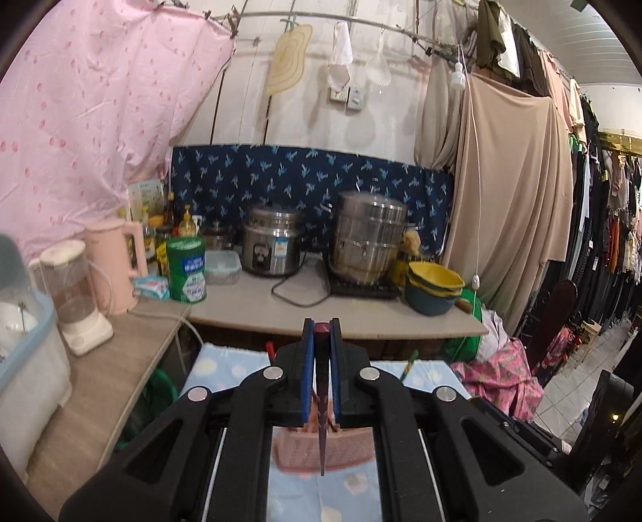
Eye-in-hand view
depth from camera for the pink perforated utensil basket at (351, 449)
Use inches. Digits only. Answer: 11.5
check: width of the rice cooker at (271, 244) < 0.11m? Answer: no
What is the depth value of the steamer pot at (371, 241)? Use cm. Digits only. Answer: 84.4
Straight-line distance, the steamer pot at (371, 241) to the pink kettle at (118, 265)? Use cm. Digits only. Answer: 79.2
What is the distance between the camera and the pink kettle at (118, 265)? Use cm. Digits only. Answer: 48.5
